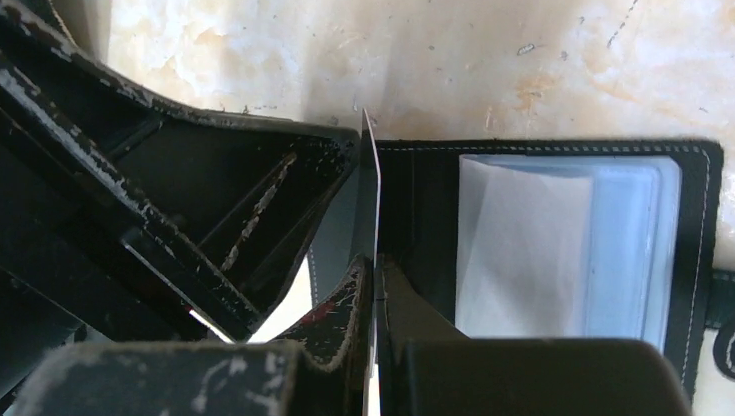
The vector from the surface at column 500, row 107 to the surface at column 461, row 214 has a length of 4.2 centimetres.
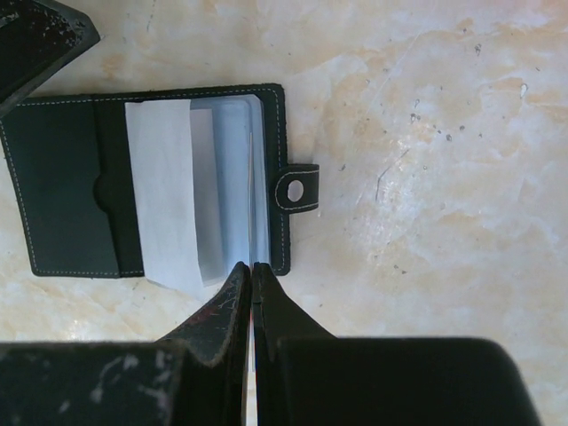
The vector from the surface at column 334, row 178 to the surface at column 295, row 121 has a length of 3.7 centimetres.
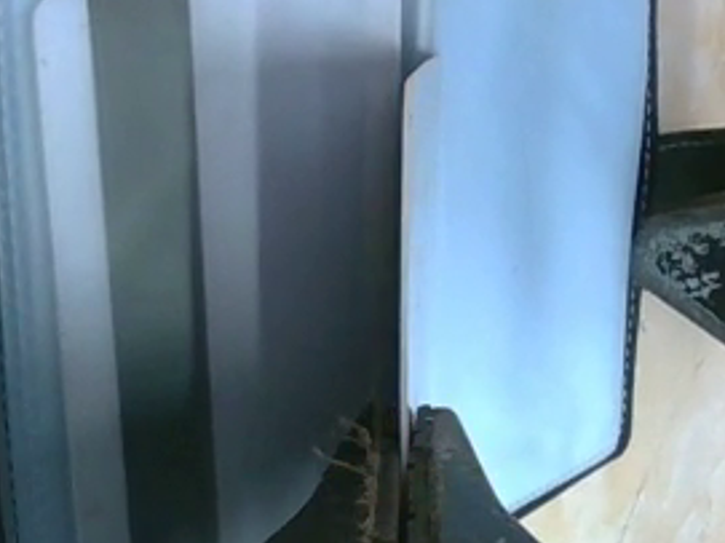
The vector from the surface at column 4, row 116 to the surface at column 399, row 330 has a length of 7.1 centimetres.
